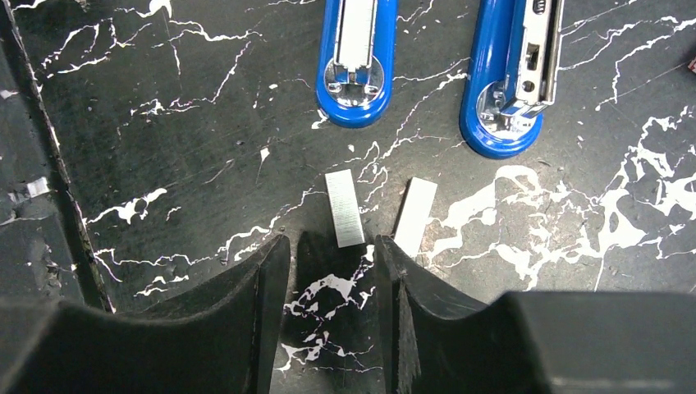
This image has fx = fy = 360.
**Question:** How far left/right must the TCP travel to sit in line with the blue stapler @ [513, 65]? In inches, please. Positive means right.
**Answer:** 3

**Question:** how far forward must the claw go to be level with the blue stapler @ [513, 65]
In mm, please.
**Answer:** 57

